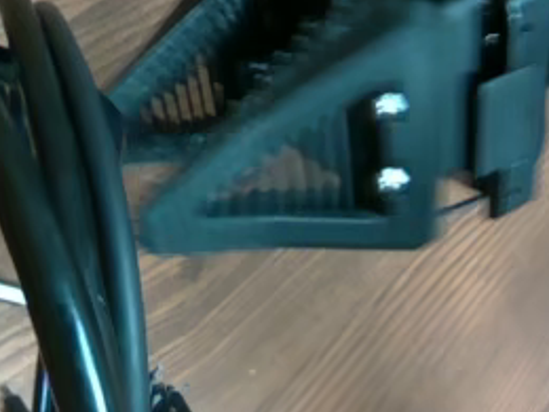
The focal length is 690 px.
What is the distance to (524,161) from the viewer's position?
18.8 cm

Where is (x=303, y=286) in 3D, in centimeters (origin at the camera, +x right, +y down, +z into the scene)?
(1.8, 5.8, 51.3)

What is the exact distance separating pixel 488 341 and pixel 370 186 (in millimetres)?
541

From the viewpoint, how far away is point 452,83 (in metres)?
0.169

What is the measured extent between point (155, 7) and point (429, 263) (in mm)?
329

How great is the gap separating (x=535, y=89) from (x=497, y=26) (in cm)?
2.1

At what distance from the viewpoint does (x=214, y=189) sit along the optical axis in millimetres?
158

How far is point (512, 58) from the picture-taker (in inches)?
6.82

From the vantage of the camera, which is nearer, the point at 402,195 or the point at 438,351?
the point at 402,195

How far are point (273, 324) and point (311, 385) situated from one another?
5.7 centimetres

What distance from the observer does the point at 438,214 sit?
185mm

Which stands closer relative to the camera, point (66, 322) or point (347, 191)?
point (66, 322)

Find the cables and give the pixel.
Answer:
(79, 220)

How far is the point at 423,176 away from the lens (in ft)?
0.581

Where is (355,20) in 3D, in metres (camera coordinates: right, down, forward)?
(0.018, -0.042, 0.159)

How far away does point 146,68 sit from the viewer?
199 mm

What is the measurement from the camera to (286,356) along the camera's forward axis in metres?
0.494

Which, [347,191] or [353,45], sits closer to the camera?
[353,45]
